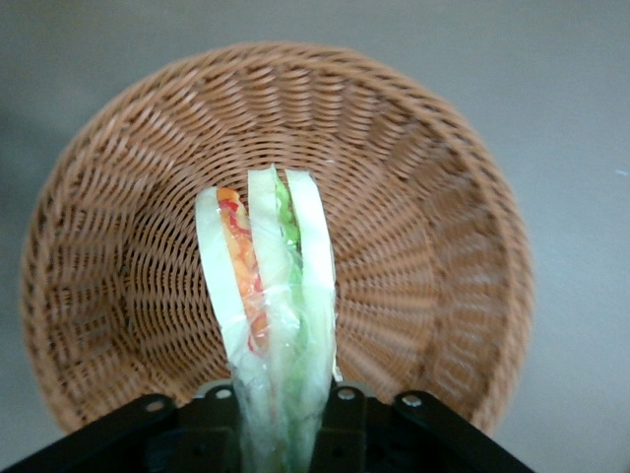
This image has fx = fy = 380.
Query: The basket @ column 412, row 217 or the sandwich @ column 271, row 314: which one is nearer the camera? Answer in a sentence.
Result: The nearer one is the sandwich.
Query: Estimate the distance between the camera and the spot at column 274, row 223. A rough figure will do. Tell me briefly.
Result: Around 0.14 meters.
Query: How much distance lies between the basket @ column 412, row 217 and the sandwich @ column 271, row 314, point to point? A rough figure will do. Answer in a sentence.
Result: They're about 0.15 meters apart.
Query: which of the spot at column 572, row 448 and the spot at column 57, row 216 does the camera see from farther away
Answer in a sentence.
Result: The spot at column 572, row 448 is further.
